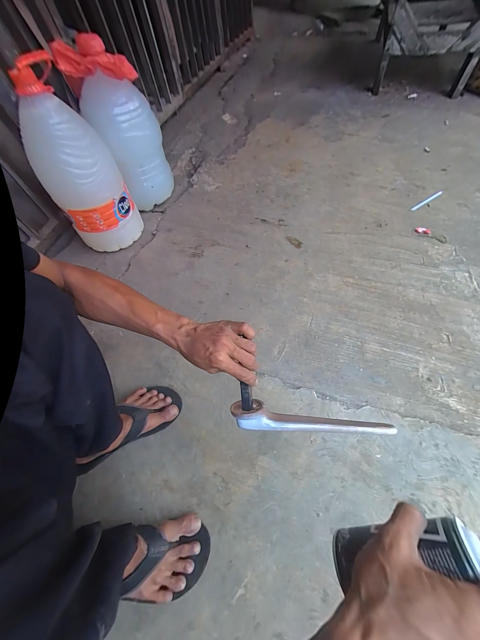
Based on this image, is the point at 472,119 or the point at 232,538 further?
the point at 472,119

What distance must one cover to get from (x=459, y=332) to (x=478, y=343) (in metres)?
0.048

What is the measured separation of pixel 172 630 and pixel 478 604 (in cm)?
49.6

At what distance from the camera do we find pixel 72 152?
611 mm

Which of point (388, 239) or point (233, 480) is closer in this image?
point (233, 480)

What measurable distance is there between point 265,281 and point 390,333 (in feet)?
1.264

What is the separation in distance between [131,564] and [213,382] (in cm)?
35.6

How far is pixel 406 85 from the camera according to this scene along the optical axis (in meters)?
1.467

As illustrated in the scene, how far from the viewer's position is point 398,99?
1359mm

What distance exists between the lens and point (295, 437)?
1.860 ft

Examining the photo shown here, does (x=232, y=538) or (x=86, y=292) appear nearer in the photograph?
(x=86, y=292)

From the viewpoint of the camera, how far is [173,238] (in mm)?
892

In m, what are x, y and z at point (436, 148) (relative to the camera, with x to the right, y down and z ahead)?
(0.869, -0.759, 1.086)

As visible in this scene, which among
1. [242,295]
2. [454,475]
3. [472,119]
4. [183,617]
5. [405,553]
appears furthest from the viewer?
[472,119]

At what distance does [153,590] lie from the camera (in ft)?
1.404

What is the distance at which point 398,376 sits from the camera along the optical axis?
0.618 m

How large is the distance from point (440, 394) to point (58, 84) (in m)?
1.385

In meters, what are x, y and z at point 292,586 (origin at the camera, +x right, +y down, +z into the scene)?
(0.093, 0.477, 0.440)

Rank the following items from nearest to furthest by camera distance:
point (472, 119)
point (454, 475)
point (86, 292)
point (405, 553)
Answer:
point (405, 553) < point (86, 292) < point (454, 475) < point (472, 119)

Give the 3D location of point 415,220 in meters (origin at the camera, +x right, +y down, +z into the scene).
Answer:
(0.627, -0.356, 0.875)

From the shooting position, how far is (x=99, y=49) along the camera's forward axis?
63.1cm

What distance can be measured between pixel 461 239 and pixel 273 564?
105.3 centimetres

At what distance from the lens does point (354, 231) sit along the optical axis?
0.862 metres
